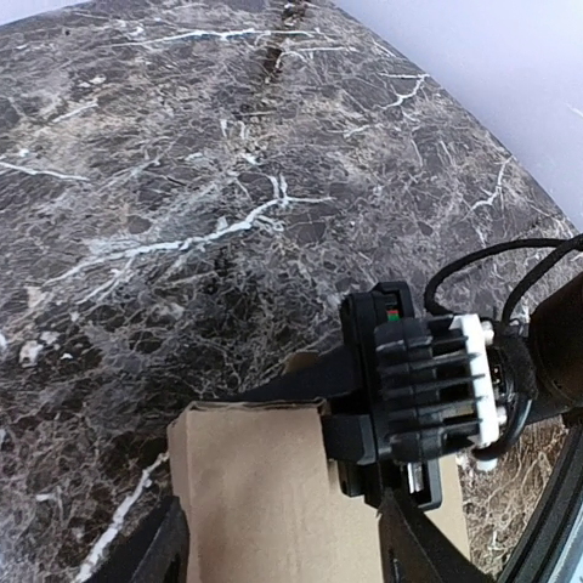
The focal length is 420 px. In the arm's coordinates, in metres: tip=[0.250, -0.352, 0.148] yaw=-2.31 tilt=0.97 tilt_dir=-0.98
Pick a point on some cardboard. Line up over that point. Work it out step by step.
Cardboard: at (270, 515)
Going straight down, the gripper lands at: (249, 512)
Error right in the image ≈ 0.006 m
Error up in the image ≈ -0.001 m
Image right, in the arm's axes = (cos(yaw), sin(yaw)) = (cos(-2.31), sin(-2.31)) = (-0.674, -0.739)
Image up, in the arm's axes = (-sin(yaw), cos(yaw)) = (0.739, -0.674)
Move = error right · image right + error up · image up = 0.006 · (-0.674, -0.739) + (-0.001) · (0.739, -0.674) = (-0.005, -0.004) m
Goal = tip + move = (0.250, -0.352) + (-0.005, -0.004) = (0.245, -0.356) m
Distance to move = √((-0.005)² + (-0.004)²) = 0.006 m
Lined up before the move (within 0.02 m)? 0.006 < 0.02, so yes
